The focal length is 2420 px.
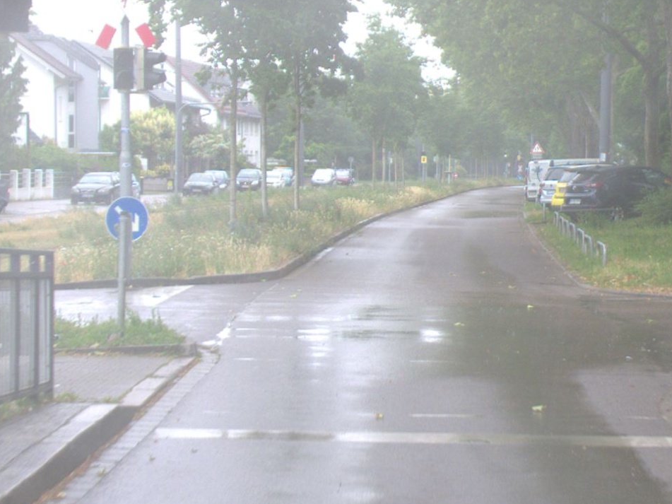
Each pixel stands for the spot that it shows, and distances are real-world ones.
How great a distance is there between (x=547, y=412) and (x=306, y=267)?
19.2 m

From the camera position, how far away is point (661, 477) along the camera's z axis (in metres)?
12.1

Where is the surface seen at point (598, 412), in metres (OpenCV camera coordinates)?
(1.64, 1.00, 15.16)

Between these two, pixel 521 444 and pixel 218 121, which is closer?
pixel 521 444

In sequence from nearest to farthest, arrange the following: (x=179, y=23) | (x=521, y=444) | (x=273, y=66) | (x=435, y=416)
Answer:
1. (x=521, y=444)
2. (x=435, y=416)
3. (x=179, y=23)
4. (x=273, y=66)

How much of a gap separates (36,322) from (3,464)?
9.93 feet

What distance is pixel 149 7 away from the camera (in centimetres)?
3179

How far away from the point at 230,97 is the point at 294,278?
8.21ft

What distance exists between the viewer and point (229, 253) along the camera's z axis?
106 feet

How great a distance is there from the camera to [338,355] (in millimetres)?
31896

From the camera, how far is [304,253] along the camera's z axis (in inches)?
1439

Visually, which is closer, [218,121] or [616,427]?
[616,427]

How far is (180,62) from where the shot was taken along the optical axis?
3192cm

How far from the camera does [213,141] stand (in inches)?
1259

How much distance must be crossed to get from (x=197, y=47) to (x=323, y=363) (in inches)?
175

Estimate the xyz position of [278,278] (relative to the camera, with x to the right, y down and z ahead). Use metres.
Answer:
(-0.76, 0.34, 31.89)

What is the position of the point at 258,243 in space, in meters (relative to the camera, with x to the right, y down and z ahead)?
(-1.10, -0.12, 34.41)

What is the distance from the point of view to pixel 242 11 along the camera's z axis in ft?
123

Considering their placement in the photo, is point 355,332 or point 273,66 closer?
point 355,332

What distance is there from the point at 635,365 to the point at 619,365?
0.14 meters

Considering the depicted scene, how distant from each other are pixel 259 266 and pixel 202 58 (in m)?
2.89

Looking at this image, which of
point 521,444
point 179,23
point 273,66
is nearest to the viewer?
point 521,444

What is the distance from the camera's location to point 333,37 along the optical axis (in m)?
44.1
